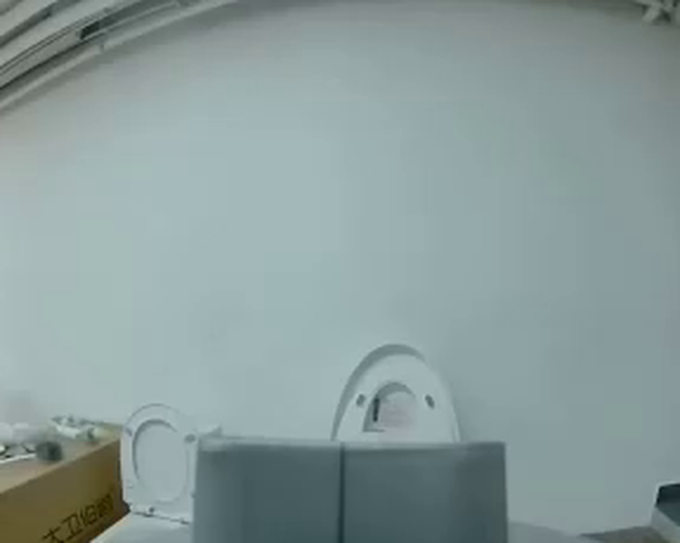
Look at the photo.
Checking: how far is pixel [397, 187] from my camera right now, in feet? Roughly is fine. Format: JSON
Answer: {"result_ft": 4}
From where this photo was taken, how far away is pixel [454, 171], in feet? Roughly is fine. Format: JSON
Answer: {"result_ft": 4}
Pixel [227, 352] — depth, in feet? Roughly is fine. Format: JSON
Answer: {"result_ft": 4}
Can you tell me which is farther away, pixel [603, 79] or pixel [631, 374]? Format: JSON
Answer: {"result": "pixel [603, 79]"}
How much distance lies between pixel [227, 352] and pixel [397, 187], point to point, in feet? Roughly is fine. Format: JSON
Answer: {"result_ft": 3}
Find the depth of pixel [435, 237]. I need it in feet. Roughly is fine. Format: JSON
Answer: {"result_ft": 4}
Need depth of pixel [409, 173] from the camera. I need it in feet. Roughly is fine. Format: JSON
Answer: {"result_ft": 4}
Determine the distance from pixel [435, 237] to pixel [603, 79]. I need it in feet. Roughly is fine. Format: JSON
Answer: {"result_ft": 3}
